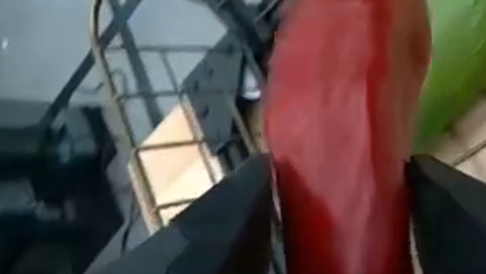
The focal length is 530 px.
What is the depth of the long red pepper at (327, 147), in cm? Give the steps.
Physical span ≈ 2.5 cm
Edges: (269, 147), (407, 148)
Apparent span = sqrt((407 - 269)^2 + (148 - 147)^2) = 138 px
Depth = focal length * physical span / apparent span = 530 * 2.5 / 138 = 9.6 cm
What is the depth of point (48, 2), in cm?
238.2
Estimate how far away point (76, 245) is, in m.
1.722
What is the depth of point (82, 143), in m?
1.898
